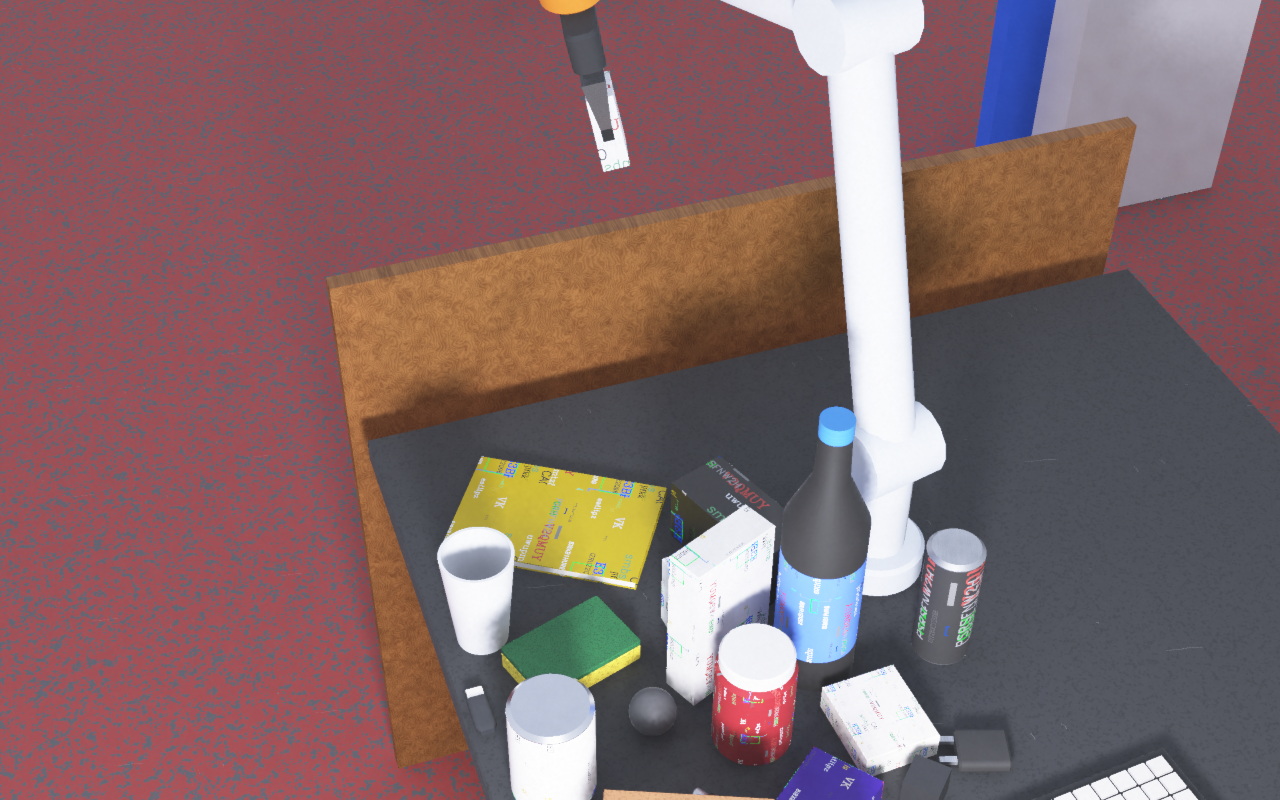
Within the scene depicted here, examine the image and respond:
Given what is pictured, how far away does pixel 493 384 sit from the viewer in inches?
75.70

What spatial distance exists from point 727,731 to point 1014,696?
0.915 feet

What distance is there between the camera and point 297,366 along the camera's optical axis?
9.547 ft

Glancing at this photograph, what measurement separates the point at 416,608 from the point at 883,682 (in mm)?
739

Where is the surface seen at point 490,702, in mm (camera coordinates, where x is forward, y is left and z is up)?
(1575, 136, -274)

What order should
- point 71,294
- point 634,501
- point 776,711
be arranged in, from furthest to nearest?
point 71,294, point 634,501, point 776,711

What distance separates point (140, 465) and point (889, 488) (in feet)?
5.021

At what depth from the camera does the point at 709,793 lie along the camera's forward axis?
1484 mm

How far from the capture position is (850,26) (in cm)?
136.4

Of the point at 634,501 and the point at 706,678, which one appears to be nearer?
the point at 706,678

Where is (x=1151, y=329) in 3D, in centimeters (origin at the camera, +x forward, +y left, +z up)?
(198.1, -58.3, 8.0)

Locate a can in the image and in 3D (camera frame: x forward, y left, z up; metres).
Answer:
(948, 595), at (1.543, -0.274, -0.174)

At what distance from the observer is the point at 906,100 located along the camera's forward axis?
354.5 centimetres

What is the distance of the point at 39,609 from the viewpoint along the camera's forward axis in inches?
98.55

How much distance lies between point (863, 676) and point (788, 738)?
9.6cm

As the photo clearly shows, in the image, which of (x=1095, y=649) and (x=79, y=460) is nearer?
(x=1095, y=649)

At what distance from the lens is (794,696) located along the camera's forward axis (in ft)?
4.884

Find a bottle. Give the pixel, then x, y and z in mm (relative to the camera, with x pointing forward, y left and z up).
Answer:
(824, 559), at (1471, -156, -135)

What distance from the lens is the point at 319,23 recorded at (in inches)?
148.38
